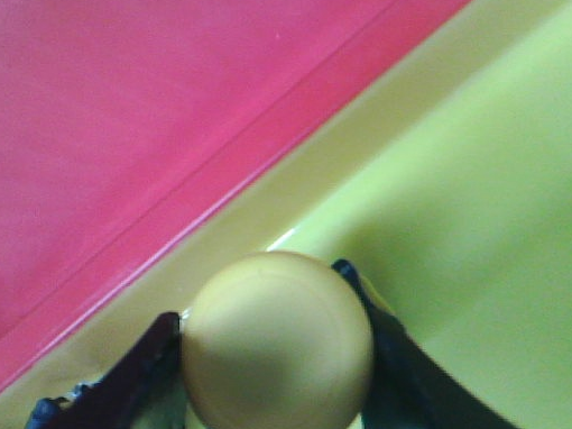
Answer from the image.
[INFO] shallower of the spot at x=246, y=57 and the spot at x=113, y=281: the spot at x=113, y=281
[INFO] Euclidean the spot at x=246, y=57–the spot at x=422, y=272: 95 millimeters
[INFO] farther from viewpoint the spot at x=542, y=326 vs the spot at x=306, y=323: the spot at x=542, y=326
